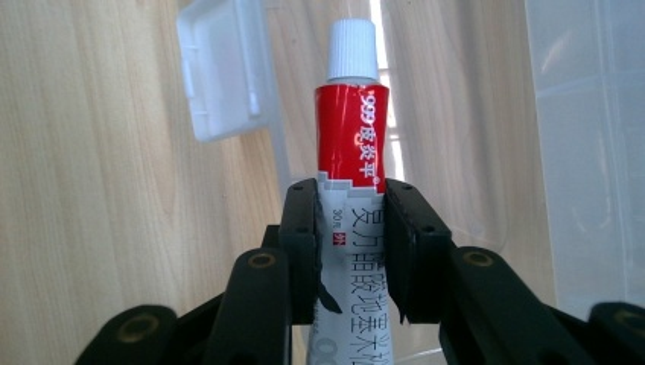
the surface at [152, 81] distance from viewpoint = 8.8 inches
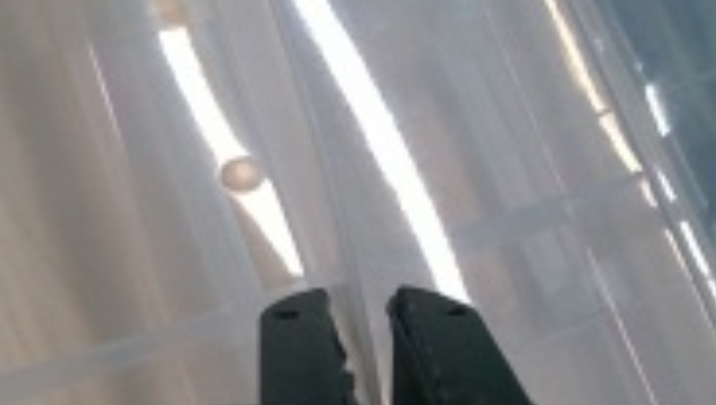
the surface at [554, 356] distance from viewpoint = 12.7 inches
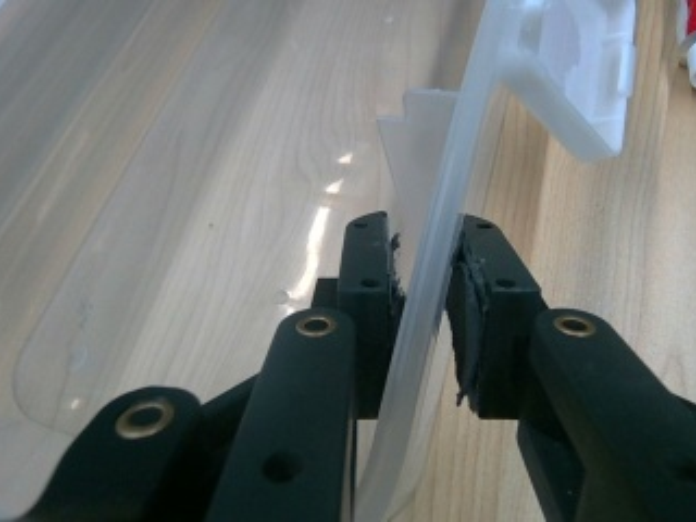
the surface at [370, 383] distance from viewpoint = 3.4 inches
